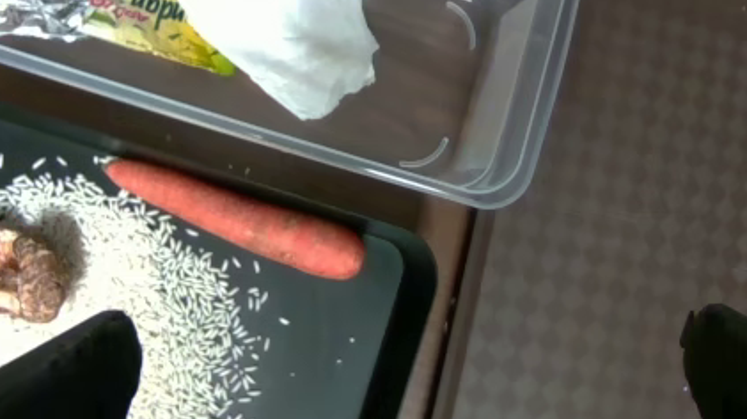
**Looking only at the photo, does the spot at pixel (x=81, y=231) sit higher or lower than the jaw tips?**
higher

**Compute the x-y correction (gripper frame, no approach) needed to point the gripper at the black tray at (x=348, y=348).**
1.4 in to the left; 6.5 in down

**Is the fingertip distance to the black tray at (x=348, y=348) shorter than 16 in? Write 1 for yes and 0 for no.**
1

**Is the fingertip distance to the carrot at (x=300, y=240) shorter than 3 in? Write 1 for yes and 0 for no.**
0

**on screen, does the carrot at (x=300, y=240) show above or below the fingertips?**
above

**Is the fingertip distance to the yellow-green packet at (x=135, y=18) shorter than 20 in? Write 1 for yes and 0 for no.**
1

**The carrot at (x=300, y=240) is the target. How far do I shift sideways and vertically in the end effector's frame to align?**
2.2 in to the left; 3.9 in down

